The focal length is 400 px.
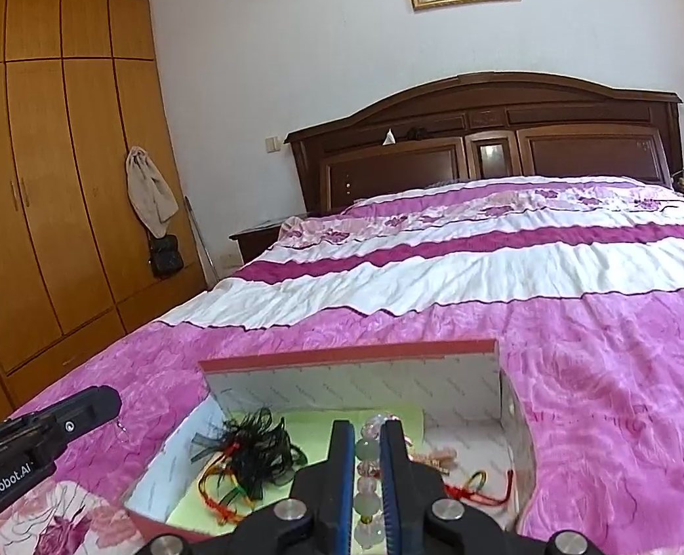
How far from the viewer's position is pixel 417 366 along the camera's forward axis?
0.982 ft

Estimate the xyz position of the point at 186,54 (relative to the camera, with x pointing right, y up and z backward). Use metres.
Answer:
(-1.011, 1.479, -2.197)

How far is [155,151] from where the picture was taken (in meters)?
2.295

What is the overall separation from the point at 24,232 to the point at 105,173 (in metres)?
0.607

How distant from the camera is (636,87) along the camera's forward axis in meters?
1.432

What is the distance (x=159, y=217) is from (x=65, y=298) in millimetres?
765

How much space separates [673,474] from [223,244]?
2584mm

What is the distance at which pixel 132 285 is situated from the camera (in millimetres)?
2096

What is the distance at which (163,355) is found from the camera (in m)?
0.615

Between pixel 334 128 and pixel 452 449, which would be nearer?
pixel 452 449

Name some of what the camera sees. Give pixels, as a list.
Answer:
- pale bead bracelet [366, 476]

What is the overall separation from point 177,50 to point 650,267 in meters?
2.757

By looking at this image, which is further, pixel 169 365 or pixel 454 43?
pixel 454 43

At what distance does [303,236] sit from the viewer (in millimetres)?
1464

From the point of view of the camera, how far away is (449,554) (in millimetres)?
59

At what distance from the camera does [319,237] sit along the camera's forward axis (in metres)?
1.413

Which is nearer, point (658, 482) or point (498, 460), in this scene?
point (658, 482)

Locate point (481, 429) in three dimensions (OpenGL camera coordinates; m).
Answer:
(0.114, -0.122, -0.297)
